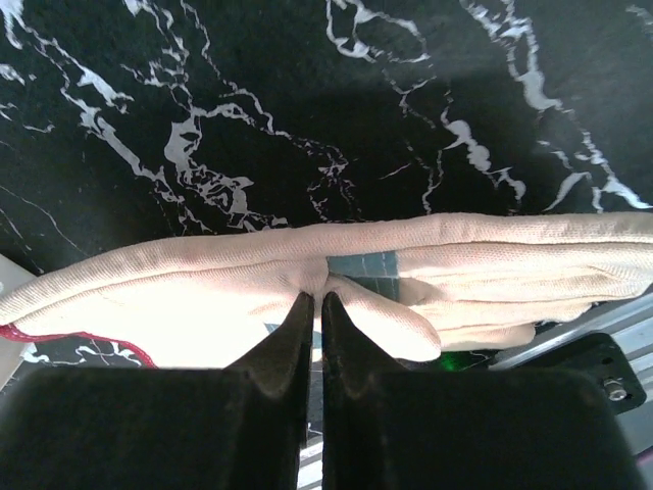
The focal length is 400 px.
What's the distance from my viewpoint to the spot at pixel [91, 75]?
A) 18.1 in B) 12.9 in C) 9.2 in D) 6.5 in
D
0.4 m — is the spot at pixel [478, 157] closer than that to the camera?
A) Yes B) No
A
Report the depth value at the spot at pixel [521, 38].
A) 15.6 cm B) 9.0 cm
A
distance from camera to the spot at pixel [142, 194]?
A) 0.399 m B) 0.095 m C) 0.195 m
C
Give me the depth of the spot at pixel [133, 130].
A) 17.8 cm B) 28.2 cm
A
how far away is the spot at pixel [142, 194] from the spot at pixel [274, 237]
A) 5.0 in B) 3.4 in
B
